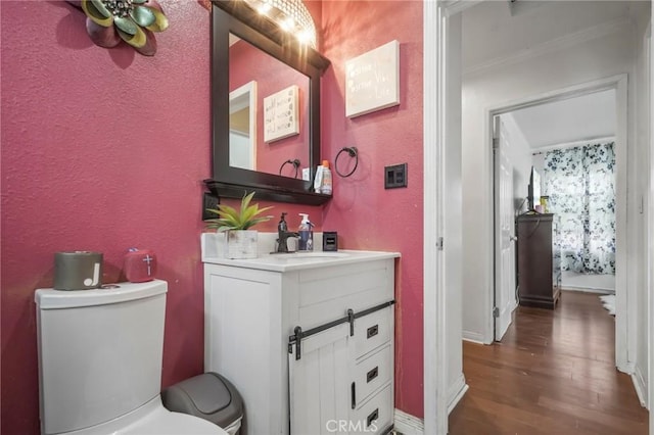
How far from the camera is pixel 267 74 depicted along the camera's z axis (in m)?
1.62

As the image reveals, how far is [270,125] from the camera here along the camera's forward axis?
163 centimetres

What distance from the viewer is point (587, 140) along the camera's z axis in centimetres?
474

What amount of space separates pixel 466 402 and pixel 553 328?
6.16ft

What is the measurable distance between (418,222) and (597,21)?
86.9 inches

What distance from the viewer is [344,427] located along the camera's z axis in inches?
46.8

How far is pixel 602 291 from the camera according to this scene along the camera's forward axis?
14.9ft

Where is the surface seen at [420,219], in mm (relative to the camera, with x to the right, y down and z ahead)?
(443, 7, 1449)

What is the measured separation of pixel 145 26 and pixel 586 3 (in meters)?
2.63

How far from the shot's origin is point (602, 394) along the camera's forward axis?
1816mm

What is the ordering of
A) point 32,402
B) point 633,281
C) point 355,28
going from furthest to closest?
point 633,281 → point 355,28 → point 32,402

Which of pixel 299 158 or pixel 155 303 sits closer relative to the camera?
pixel 155 303

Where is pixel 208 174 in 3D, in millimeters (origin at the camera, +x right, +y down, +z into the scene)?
(-518, -190, 1342)

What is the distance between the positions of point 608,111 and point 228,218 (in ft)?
15.6

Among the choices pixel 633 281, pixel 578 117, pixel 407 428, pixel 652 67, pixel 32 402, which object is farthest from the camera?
pixel 578 117

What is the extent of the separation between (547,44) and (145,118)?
2926 mm

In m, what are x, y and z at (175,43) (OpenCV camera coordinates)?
(-0.61, -0.70, 1.24)

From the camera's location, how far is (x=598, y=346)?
2.52 m

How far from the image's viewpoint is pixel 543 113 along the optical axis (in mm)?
3781

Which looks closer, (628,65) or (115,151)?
(115,151)

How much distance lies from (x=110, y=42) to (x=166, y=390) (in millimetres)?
1227

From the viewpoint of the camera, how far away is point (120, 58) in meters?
1.09

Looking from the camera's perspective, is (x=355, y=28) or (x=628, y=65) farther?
(x=628, y=65)
